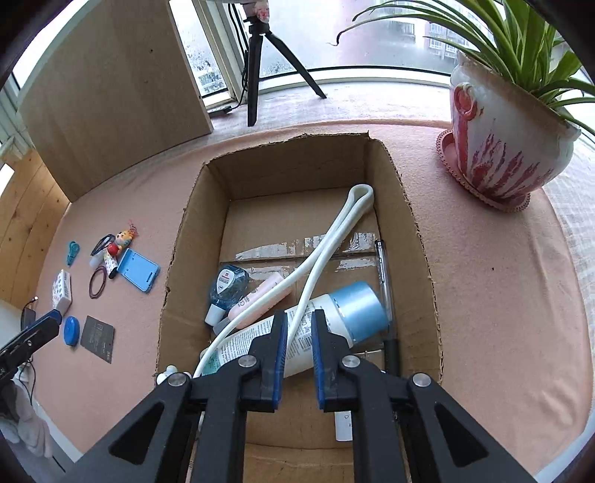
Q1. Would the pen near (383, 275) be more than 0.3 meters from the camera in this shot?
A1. no

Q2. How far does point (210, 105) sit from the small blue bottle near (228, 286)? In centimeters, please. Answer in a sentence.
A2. The 3D distance between the small blue bottle near (228, 286) and point (210, 105) comes to 44.8 centimeters.

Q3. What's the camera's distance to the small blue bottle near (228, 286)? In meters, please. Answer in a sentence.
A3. Along the camera's viewing axis, the small blue bottle near (228, 286) is 0.185 meters out.

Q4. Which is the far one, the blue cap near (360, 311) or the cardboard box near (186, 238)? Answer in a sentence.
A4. Out of the blue cap near (360, 311) and the cardboard box near (186, 238), the one further from the camera is the cardboard box.

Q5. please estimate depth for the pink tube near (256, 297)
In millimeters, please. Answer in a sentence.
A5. From the lens, the pink tube near (256, 297) is about 174 millimeters away.

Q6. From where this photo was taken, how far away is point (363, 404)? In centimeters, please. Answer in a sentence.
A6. In this image, the depth of point (363, 404) is roughly 5.6 centimeters.

